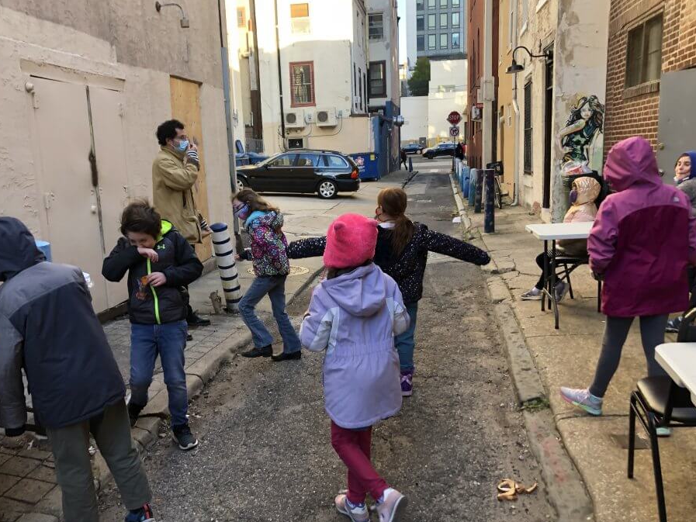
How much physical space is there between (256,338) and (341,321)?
2816 millimetres

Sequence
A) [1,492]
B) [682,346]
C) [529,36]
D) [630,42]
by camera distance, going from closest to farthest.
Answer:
1. [682,346]
2. [1,492]
3. [630,42]
4. [529,36]

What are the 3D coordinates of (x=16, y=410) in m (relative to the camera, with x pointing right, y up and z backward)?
(-1.50, -0.68, -2.73)

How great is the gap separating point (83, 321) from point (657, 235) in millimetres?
3158

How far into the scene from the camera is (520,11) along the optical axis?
606 inches

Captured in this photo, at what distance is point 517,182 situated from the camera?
639 inches

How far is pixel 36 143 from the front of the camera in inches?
217

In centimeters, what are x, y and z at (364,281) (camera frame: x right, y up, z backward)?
(8, -10, -301)

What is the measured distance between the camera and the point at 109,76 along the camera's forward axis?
6.61m

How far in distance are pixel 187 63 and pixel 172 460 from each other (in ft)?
20.8

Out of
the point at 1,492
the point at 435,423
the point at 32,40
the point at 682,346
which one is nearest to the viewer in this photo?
the point at 682,346

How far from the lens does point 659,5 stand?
8.18m

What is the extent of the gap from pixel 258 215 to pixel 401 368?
6.04 feet

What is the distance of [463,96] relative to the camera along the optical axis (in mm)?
68519

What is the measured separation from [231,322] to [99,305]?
1.39 meters

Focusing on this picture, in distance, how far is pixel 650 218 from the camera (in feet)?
11.7

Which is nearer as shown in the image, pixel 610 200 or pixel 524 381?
pixel 610 200

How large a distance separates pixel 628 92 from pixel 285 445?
807cm

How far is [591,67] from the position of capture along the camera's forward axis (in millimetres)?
10544

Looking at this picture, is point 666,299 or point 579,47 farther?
point 579,47

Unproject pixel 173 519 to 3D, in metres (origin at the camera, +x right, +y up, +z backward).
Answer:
(-0.93, -1.38, -3.22)

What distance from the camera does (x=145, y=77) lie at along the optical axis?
7.39 m

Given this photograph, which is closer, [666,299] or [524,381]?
[666,299]
